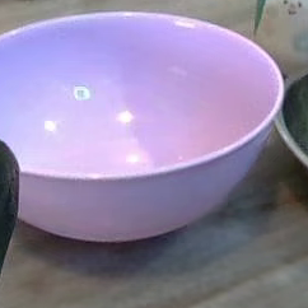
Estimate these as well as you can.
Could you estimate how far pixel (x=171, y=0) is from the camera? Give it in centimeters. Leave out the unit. 47.9
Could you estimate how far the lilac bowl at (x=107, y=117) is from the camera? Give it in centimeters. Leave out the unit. 27.0
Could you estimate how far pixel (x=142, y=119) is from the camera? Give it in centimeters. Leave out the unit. 26.7
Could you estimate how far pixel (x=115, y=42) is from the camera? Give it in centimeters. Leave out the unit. 27.1
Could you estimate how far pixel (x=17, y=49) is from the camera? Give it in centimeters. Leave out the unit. 25.4
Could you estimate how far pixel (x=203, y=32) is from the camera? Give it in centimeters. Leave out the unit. 25.5
